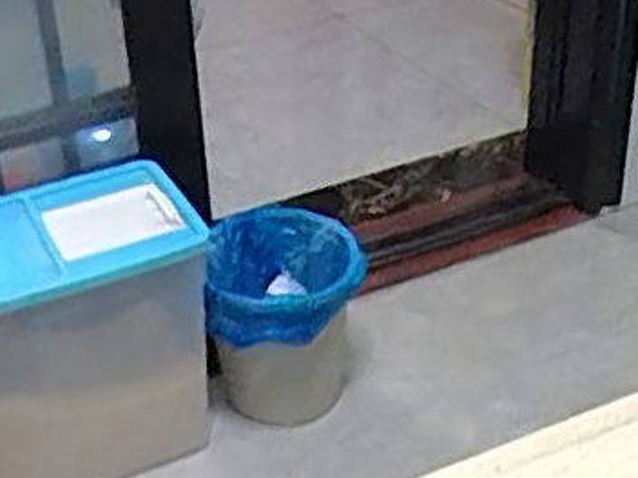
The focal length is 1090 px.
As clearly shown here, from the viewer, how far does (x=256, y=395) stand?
67.73 inches

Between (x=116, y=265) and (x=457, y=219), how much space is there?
91.8 cm

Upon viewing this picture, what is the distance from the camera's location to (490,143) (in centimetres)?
248.6

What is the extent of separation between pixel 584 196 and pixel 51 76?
4.024ft

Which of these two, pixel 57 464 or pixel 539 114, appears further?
pixel 539 114

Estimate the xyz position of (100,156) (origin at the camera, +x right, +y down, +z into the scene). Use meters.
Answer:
(-0.362, -0.136, 1.769)

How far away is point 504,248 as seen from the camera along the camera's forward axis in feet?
7.02

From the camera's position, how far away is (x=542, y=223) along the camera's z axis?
2192mm

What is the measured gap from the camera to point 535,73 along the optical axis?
101.00 inches

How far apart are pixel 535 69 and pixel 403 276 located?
2.399 feet

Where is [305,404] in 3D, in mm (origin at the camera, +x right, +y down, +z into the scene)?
(-25, 254, 1714)

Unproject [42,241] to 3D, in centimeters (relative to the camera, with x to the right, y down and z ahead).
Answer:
(-39.1, 0.5, 150.8)

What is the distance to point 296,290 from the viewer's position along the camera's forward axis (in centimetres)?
169.4

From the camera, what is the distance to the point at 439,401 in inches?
71.15

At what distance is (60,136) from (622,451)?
1.35 metres

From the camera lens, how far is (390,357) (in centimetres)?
186.5

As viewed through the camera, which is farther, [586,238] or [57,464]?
[586,238]

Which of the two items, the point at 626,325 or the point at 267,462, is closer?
the point at 267,462

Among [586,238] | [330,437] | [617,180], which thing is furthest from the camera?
[617,180]

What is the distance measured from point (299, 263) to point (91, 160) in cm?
38.3

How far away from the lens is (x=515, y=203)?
2.23m

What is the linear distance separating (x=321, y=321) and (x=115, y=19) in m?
0.57

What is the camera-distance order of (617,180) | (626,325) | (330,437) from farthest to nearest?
(617,180) > (626,325) > (330,437)
